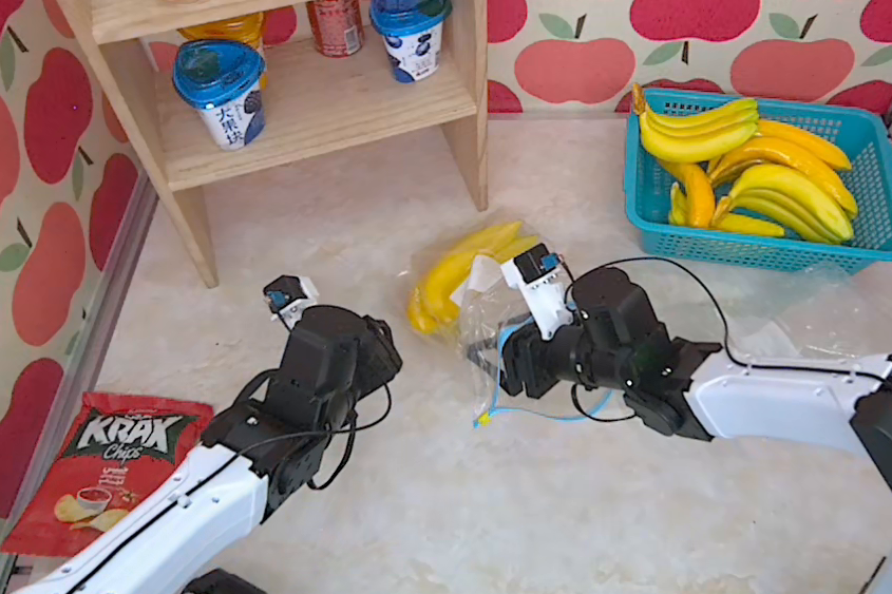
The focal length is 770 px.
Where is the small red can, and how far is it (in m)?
(338, 22), 0.954 m
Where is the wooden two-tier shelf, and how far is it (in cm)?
(317, 108), 95.5 cm
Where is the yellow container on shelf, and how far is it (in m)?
(246, 29), 0.893 m
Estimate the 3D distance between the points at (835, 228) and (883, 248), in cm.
6.0
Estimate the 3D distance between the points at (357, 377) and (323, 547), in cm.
22.6
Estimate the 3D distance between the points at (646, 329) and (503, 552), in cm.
31.2
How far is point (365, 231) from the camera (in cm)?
110.1
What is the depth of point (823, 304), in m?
0.98
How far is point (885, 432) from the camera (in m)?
0.48
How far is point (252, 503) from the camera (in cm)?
56.9
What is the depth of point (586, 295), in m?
0.72
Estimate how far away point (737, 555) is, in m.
0.83
